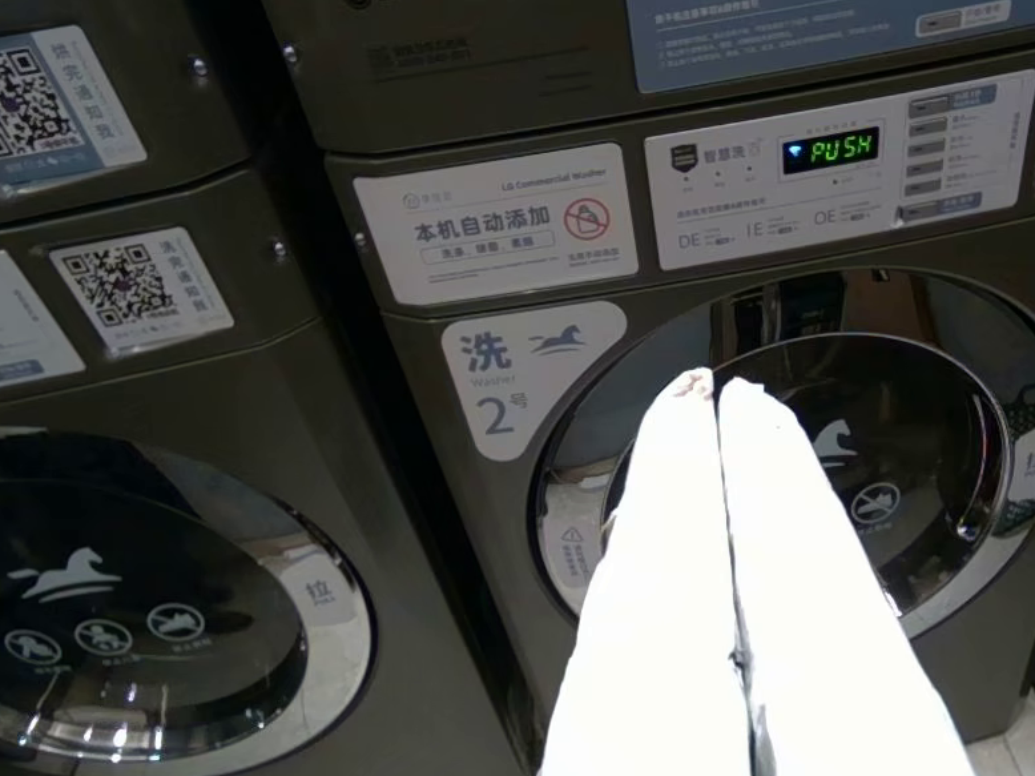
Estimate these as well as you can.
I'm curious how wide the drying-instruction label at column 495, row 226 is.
Approximately 10.0 centimetres.

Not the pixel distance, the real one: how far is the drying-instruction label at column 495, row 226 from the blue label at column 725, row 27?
Approximately 20.7 centimetres.

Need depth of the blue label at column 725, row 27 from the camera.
Approximately 55.2 centimetres.

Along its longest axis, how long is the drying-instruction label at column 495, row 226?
Approximately 18.8 centimetres.

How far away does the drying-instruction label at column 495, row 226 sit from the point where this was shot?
Approximately 63.3 centimetres.

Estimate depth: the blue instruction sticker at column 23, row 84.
Approximately 53.8 centimetres.

